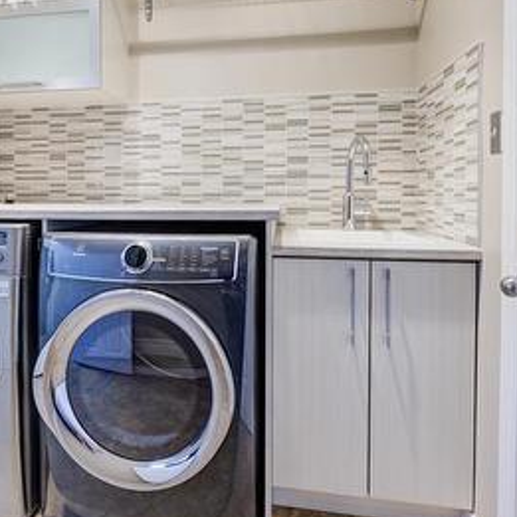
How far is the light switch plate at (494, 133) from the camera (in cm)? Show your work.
Edges: (495, 111), (495, 155)
True size ~ 11.1 cm
Apparent size = 155 - 111 = 44 px
Focal length ~ 490 px
Depth = focal length * true size / apparent size = 490 * 11.1 / 44 = 123.6 cm
